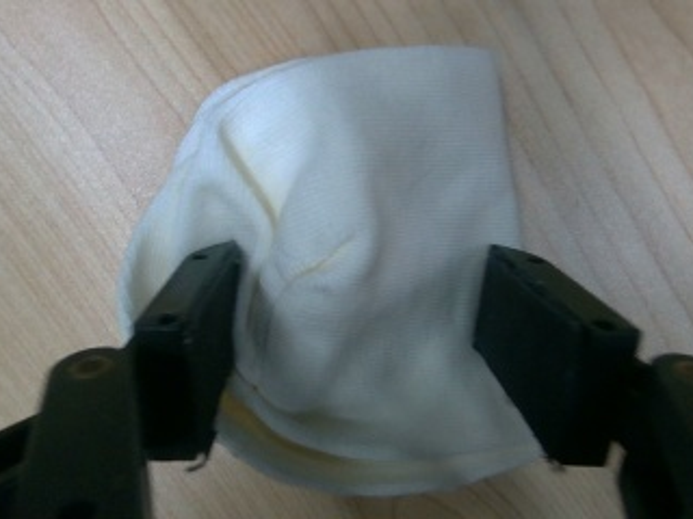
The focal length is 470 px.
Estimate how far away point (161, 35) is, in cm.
11.0
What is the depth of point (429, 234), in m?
0.090
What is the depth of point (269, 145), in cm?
8.7
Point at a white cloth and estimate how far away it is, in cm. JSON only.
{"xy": [341, 163], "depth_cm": 8.5}
